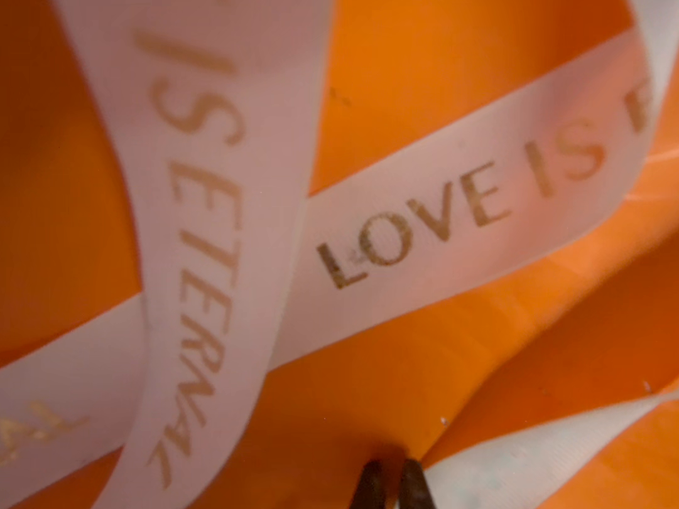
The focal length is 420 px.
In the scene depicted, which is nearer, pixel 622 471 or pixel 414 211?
pixel 414 211

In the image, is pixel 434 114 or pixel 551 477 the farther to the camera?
pixel 551 477

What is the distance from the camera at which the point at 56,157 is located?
72 mm

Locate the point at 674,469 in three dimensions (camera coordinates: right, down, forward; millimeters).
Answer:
(79, 47, 90)

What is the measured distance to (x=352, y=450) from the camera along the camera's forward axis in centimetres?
8.8

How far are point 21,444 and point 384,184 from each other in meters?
0.08

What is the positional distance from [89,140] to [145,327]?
1.19 inches

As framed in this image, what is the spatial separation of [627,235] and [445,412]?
0.157 feet

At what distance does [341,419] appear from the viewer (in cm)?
8.6

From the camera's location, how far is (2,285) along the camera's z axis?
0.251 feet

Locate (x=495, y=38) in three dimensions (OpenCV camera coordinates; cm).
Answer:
(2.3, -2.9, 5.8)

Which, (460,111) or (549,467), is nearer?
(460,111)

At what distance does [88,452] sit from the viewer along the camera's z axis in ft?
0.29

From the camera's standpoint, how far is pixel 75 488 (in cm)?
9.0

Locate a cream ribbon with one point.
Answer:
[461, 210]

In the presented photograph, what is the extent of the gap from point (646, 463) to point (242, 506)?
0.09 m

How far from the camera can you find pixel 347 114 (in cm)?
6.6

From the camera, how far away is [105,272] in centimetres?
7.7
